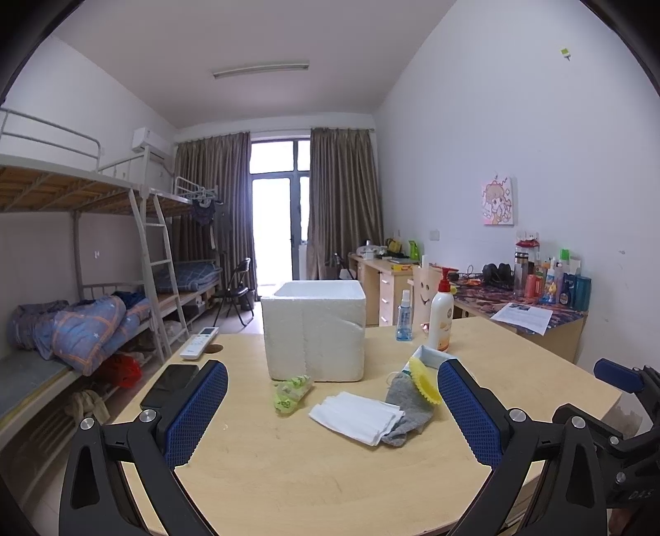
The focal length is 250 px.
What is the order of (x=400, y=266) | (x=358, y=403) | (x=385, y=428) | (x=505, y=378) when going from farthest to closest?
(x=400, y=266)
(x=505, y=378)
(x=358, y=403)
(x=385, y=428)

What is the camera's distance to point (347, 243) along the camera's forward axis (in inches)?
150.19

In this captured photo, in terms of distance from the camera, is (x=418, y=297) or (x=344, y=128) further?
(x=344, y=128)

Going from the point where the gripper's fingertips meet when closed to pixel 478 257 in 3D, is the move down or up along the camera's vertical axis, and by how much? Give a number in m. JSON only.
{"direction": "up", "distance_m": 0.243}

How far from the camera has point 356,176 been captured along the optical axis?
144.83 inches

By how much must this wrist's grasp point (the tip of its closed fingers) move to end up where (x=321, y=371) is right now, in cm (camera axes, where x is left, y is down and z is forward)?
(1.8, 11.7, 31.1)

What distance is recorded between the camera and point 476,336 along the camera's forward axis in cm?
61.3

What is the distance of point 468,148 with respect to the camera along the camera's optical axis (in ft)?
4.889

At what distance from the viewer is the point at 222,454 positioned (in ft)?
0.832

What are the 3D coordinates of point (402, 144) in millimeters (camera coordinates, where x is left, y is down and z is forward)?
(-877, -1763, 2713)

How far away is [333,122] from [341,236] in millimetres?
1949

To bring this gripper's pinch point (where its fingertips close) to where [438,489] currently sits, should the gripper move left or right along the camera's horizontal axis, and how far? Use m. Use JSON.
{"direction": "right", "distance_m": 0.118}

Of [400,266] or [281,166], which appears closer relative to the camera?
[400,266]

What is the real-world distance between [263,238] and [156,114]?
2793mm

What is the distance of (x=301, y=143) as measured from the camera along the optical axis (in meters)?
3.669

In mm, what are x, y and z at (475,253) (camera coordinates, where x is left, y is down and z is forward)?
(-1038, -241, 1623)

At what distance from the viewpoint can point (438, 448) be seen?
0.857ft

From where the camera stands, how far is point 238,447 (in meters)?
0.273

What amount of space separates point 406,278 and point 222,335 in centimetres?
149.1

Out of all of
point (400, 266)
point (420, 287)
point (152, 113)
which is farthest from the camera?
point (152, 113)

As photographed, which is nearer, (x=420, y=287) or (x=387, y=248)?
(x=420, y=287)

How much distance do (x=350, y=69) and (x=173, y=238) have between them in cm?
362.0

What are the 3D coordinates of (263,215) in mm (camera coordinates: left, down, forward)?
(1080, -1132, 3811)

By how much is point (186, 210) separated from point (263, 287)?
5.734 feet

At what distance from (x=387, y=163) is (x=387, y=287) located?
2.214 meters

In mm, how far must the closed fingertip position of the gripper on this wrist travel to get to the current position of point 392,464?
227

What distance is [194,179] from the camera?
11.070 ft
